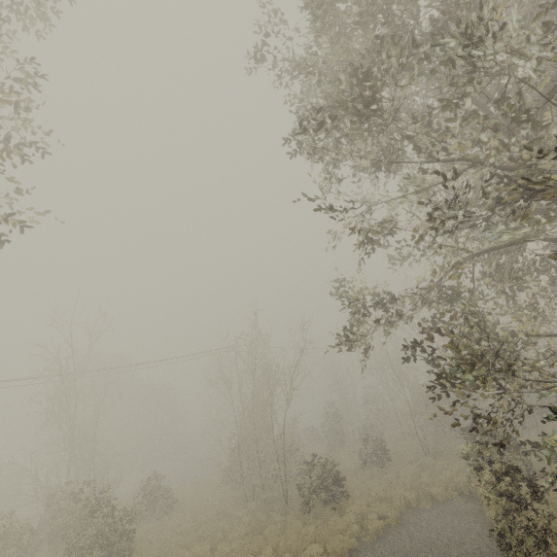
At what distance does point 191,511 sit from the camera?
21.3m

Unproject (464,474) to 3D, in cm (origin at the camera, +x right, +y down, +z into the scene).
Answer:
(934, 983, 1576)

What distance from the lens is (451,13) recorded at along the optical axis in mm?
5273

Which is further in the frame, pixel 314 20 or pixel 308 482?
pixel 308 482

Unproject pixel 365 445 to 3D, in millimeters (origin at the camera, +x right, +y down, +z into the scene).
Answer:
(6047, 11614, 21898)

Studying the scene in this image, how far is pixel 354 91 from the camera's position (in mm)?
5001

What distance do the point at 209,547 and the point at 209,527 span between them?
1.62 metres

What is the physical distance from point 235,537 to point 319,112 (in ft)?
57.5

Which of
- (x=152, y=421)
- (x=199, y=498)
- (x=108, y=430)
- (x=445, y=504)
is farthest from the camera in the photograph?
(x=152, y=421)

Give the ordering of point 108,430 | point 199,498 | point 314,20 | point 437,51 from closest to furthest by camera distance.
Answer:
point 437,51 → point 314,20 → point 199,498 → point 108,430

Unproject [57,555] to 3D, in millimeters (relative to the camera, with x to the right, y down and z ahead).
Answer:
(-12087, 15165, 17589)

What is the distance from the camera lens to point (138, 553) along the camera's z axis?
49.9 ft

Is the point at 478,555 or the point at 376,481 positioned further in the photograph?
the point at 376,481

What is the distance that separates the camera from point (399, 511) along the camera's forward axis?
46.6 feet

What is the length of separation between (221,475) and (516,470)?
2923cm

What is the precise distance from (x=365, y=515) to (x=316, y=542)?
3286mm

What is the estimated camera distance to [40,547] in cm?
2065

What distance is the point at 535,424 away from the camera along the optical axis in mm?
20829
